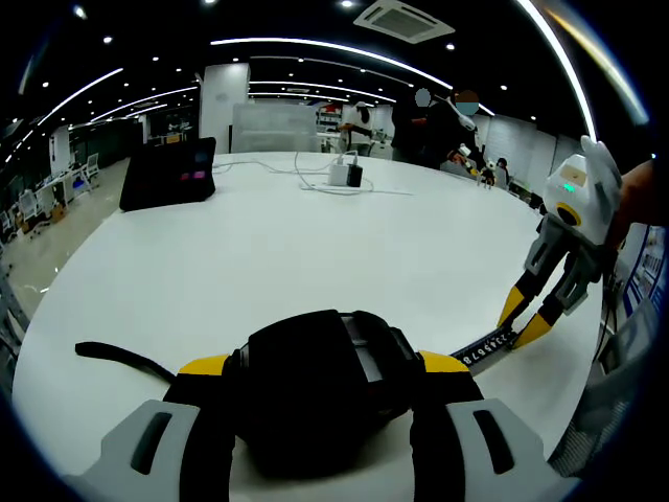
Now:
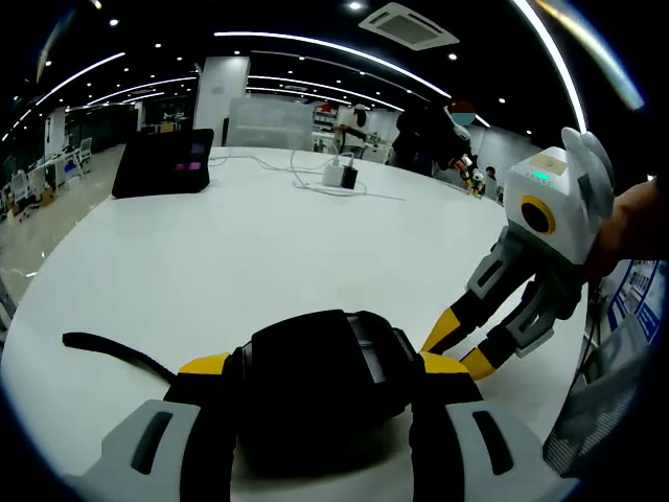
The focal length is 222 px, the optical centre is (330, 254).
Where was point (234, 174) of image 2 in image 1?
[240, 180]
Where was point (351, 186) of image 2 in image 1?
[357, 184]
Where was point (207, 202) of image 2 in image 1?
[213, 209]
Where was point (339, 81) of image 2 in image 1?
[340, 80]
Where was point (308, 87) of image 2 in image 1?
[310, 88]
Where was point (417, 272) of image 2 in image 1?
[426, 267]
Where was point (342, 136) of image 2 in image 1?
[348, 135]
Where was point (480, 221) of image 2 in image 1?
[492, 212]
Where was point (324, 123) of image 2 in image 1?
[329, 123]
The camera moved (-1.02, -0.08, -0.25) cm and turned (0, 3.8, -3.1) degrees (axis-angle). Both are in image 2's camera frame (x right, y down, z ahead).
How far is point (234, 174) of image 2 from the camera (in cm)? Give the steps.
Same point in image 1: (240, 180)
Lens distortion: too large to triangulate
Estimated depth ~ 49.5 cm
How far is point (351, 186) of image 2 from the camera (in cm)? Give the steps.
Same point in image 1: (357, 184)
Lens distortion: small
With the camera's turn undone = (357, 184) rotated by (0, -3.8, 3.1) degrees = (346, 186)
Shift in x = 346 - 351 = -5 px, too small to triangulate
Estimated depth ~ 52.4 cm
